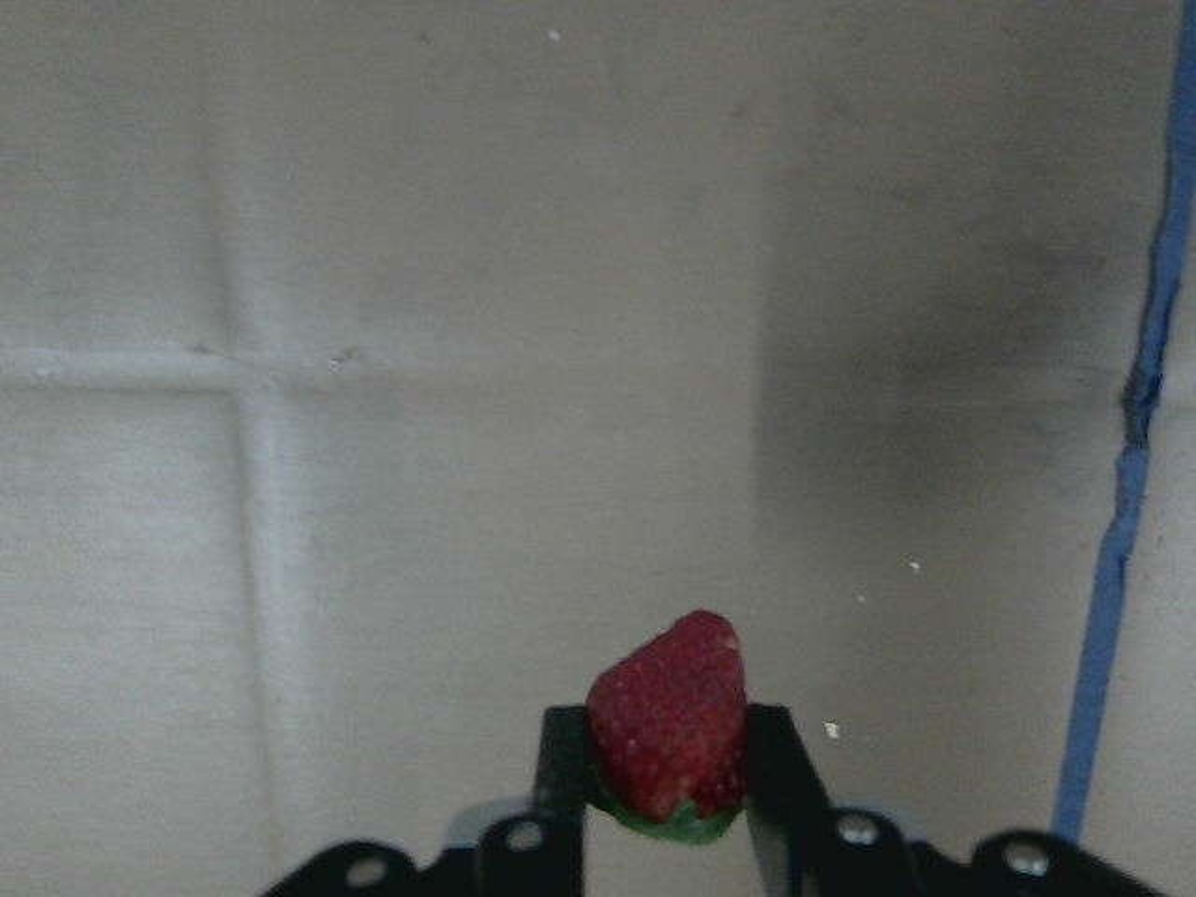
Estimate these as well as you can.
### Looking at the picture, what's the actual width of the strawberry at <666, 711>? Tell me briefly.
Close to 2.6 cm.

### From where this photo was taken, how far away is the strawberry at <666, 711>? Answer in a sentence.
That's 14.0 cm.

